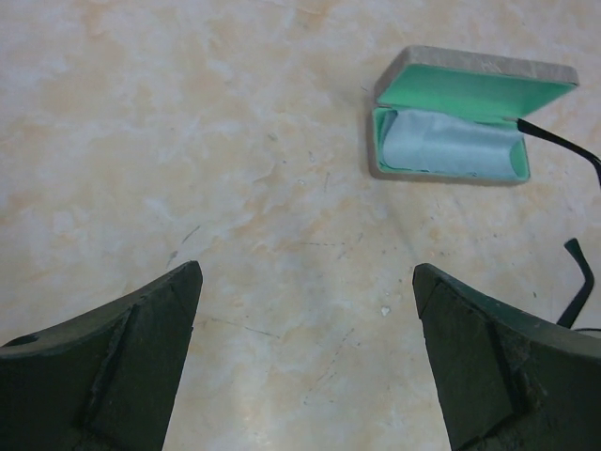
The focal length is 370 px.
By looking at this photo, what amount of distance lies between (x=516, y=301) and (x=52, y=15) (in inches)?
18.63

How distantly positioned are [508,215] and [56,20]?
43.7 cm

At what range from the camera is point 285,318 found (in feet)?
0.946

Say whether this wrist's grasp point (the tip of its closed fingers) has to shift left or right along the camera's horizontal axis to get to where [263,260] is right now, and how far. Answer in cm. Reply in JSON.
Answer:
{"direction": "left", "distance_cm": 3.4}

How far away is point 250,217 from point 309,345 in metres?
0.112

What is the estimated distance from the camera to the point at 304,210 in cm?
31.1

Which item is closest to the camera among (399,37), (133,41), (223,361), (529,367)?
(529,367)

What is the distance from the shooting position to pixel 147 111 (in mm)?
299

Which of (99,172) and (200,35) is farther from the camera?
(200,35)

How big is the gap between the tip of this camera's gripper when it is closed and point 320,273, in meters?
0.155

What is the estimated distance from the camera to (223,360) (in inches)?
10.72

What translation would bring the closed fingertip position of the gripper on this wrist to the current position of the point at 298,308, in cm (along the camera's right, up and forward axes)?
(-0.7, -4.7, 14.3)

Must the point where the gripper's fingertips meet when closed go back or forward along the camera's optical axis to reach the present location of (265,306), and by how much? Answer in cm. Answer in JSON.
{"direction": "forward", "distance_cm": 13.8}

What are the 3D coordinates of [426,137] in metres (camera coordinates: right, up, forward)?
(0.113, 0.082, 0.340)

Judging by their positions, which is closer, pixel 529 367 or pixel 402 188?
pixel 529 367

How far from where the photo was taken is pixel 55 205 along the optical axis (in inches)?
10.61

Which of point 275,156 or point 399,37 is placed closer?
point 275,156

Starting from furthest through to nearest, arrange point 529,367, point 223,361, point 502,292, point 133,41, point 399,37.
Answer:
1. point 399,37
2. point 502,292
3. point 133,41
4. point 223,361
5. point 529,367

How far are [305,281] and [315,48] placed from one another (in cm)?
22.0

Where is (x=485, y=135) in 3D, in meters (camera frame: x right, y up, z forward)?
(0.172, 0.086, 0.348)

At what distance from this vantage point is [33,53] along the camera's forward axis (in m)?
0.289

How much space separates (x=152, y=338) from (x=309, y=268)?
202 millimetres

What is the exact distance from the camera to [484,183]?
356mm

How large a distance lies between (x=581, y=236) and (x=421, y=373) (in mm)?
227

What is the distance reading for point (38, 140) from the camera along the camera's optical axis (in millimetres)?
276

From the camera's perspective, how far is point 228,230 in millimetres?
293

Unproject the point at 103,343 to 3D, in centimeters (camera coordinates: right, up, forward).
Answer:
(-4.4, -2.6, 8.0)
